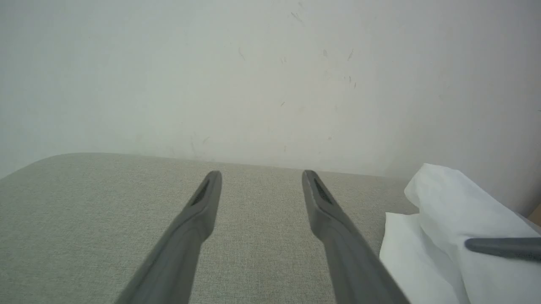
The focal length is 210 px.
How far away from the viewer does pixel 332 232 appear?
0.248ft

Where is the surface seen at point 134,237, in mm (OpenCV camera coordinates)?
(-167, 113, 254)

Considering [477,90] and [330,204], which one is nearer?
[330,204]

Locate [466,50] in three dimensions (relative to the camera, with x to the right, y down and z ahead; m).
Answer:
(0.537, -0.260, 0.530)

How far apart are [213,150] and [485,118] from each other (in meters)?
0.850

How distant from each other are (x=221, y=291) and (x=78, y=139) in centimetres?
63.2

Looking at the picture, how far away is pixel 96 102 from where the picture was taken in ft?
1.737

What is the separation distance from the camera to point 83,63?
1.604 feet

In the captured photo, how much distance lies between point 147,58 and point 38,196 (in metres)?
0.356

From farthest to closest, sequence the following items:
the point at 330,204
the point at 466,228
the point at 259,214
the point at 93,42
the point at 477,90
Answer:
the point at 477,90 > the point at 93,42 > the point at 259,214 > the point at 466,228 > the point at 330,204

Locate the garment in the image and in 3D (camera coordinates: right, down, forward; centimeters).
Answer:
[439,228], at (18.1, 8.7, 21.2)

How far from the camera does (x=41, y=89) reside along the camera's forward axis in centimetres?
50.4

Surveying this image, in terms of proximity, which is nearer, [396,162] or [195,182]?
[195,182]

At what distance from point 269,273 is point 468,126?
0.774 meters

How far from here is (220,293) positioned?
0.657ft

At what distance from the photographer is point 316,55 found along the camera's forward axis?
51.5 cm

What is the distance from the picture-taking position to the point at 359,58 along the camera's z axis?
0.524 m

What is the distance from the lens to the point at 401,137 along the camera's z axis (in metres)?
0.624
